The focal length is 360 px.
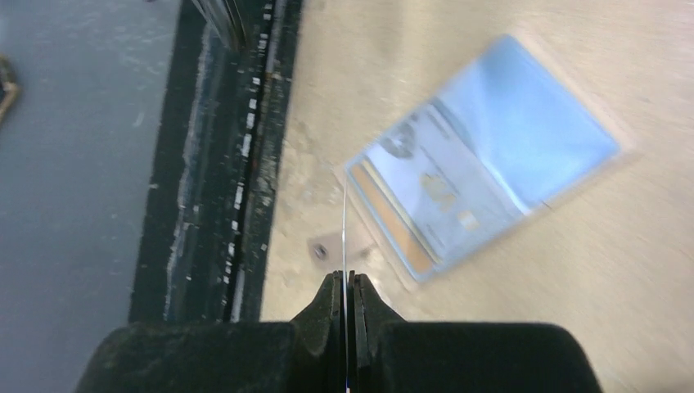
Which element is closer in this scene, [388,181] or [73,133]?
[388,181]

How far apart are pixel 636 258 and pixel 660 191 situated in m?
0.04

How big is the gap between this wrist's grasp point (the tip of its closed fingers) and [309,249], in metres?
0.14

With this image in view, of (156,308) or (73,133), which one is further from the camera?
(73,133)

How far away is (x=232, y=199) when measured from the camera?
310mm

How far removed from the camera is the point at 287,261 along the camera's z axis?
0.933 ft

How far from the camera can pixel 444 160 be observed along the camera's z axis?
0.733 ft

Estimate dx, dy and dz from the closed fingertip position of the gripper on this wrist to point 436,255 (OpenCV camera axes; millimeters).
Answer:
(53, -2, 72)

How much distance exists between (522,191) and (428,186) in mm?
55

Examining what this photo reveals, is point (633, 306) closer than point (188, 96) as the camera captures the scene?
Yes

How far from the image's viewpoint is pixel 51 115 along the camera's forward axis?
0.43 metres

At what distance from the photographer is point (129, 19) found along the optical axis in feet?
1.26

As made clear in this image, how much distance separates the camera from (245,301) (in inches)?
11.80

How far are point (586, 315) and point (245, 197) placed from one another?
0.26 m

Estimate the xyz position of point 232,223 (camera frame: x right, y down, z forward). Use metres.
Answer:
(-0.105, 0.020, 0.308)

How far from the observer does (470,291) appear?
8.86 inches

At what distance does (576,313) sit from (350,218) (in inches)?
6.02

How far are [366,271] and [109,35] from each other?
397 mm

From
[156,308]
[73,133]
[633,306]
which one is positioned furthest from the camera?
[73,133]

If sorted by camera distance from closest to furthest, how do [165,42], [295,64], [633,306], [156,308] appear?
[633,306], [295,64], [156,308], [165,42]

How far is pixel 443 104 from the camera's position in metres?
0.23

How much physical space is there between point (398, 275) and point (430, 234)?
1.65 inches

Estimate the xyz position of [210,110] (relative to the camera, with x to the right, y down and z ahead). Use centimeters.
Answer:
(-13.1, -8.2, 32.6)

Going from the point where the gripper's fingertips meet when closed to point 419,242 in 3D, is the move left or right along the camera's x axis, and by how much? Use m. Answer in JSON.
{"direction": "right", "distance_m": 0.044}

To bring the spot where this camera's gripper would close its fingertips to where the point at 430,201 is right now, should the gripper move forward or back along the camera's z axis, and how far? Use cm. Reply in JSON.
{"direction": "forward", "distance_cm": 7.7}

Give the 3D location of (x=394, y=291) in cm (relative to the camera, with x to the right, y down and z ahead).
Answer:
(2.8, 6.3, 24.6)

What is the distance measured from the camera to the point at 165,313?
0.33 metres
